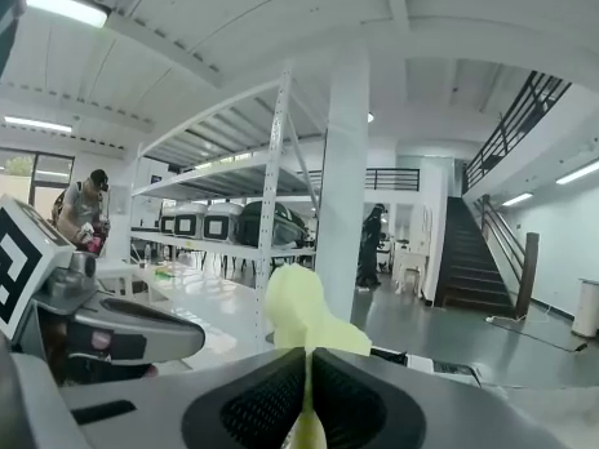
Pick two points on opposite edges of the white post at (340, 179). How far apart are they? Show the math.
Physical size ≈ 25.5 cm
Opposite edges: (321, 178), (362, 181)
Size in the image = √((362 - 321)² + (181 - 178)²) = 41 px
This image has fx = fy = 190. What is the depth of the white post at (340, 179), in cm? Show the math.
Distance from the camera = focal length × physical size / size in the image = 190 × 25.5 / 41 = 118.2 cm
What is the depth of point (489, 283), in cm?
267.8
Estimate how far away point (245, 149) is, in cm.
157.5
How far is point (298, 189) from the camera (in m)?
1.358
